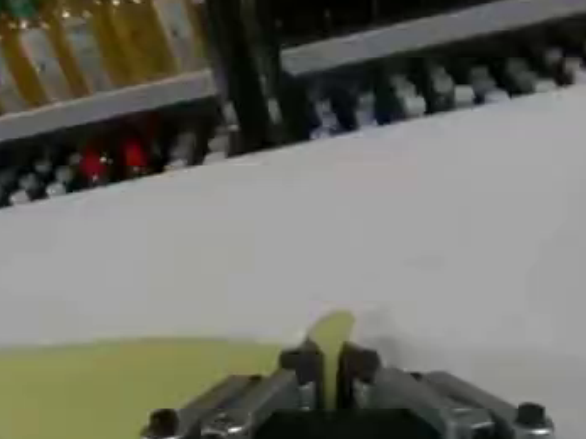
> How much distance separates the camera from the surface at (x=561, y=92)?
It's roughly 15.5 inches from the lens.
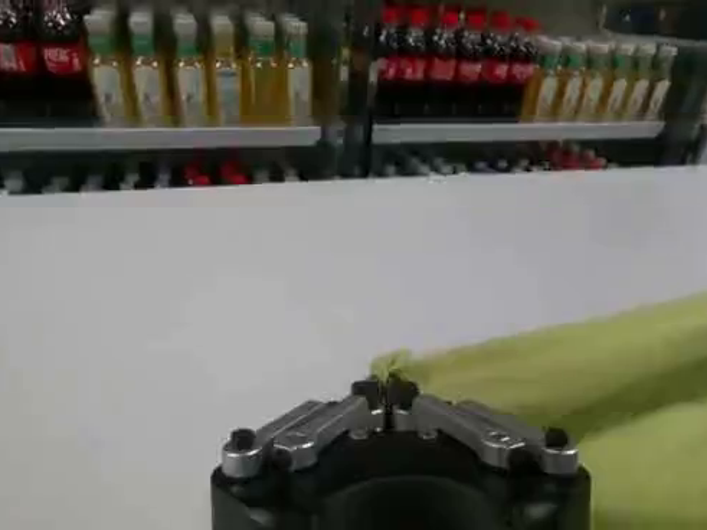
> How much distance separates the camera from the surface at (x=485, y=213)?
It's roughly 19.8 inches from the lens.
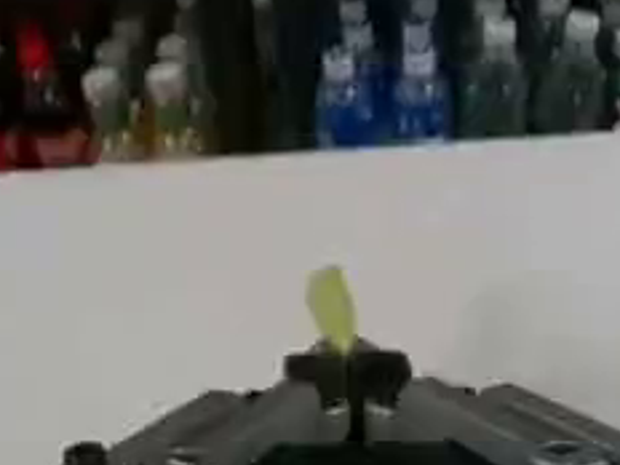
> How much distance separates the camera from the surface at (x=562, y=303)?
It's roughly 11.3 inches from the lens.
